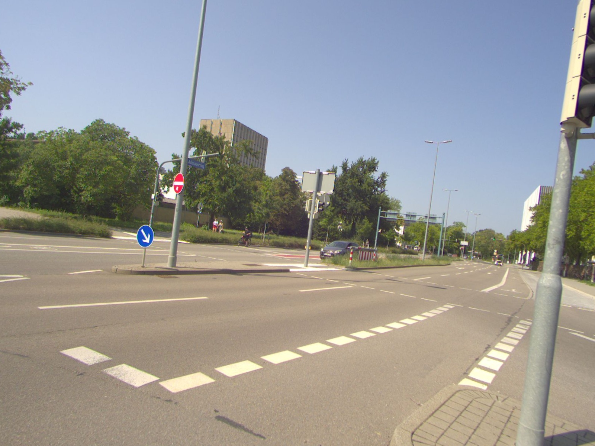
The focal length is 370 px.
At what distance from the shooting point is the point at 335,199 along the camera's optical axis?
76151 mm

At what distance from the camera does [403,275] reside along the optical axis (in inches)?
759

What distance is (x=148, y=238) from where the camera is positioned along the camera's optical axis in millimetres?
9992

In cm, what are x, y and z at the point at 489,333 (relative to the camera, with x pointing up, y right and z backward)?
(-214, 387, -736)

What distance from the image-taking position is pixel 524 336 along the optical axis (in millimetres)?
7678

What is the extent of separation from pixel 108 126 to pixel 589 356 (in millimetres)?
31803

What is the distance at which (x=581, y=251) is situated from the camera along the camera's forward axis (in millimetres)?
60814

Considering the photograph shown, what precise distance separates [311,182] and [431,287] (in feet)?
23.8

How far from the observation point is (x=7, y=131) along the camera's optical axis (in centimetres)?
1818

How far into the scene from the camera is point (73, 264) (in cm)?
998

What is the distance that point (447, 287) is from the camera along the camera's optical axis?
15.8 m

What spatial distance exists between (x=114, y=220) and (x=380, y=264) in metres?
25.7

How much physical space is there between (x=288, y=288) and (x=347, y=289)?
7.42 ft

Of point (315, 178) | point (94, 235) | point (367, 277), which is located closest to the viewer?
point (367, 277)

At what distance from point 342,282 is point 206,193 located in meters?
29.6

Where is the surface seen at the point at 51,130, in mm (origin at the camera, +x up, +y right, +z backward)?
(6728, -18619, -27865)

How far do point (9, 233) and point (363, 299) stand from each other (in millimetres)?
17380

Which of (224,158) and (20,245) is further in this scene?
(224,158)

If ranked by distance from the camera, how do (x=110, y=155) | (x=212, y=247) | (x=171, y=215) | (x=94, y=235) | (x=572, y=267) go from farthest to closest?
1. (x=572, y=267)
2. (x=171, y=215)
3. (x=110, y=155)
4. (x=212, y=247)
5. (x=94, y=235)

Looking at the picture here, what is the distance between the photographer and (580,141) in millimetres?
2763

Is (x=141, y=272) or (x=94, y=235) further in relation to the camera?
(x=94, y=235)

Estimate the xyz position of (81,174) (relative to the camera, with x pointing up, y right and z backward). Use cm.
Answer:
(341, -1564, -2655)
